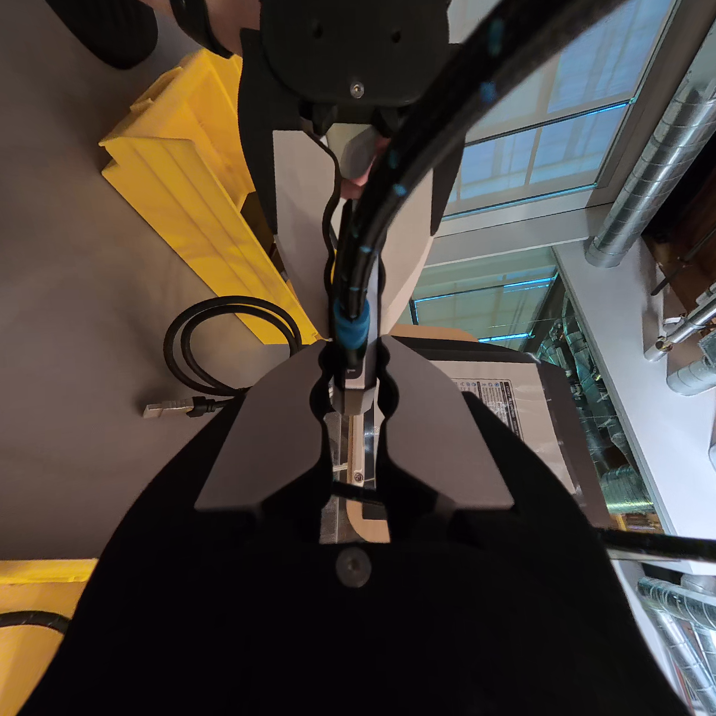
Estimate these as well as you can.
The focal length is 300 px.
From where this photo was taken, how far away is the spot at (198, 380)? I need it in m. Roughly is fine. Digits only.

0.33

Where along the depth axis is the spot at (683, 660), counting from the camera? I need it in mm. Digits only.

2271

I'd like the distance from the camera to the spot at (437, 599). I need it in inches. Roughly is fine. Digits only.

2

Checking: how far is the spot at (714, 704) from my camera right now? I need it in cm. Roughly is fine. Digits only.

213

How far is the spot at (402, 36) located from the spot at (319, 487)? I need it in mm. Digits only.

164

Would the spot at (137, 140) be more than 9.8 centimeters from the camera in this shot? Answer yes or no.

yes

